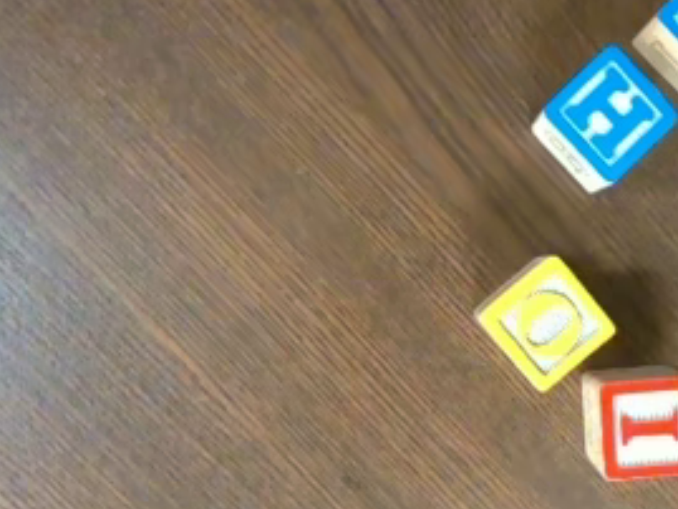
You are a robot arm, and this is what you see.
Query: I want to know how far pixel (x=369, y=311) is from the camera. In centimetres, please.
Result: 27.3
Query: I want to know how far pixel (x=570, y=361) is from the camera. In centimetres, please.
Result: 23.5
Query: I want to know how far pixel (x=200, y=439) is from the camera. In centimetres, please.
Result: 27.8
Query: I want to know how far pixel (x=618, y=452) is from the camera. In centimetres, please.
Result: 23.2
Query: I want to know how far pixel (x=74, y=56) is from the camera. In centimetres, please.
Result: 28.5
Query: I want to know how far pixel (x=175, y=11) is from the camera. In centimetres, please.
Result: 28.2
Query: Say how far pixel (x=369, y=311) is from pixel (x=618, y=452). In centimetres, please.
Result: 9.3
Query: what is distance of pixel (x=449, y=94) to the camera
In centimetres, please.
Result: 27.1
